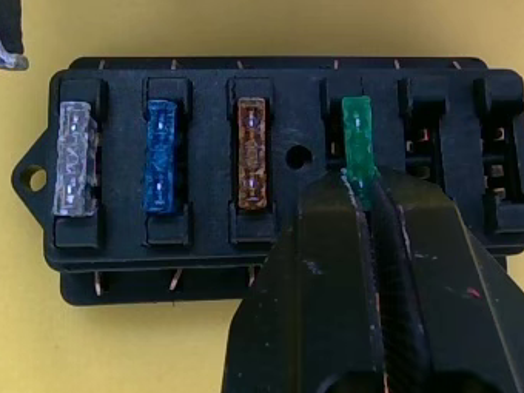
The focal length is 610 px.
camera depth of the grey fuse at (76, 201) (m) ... 0.102
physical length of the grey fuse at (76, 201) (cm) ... 2.0
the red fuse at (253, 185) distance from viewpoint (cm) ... 10.7
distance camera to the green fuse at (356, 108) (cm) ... 10.9
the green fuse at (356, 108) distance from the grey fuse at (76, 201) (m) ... 0.050
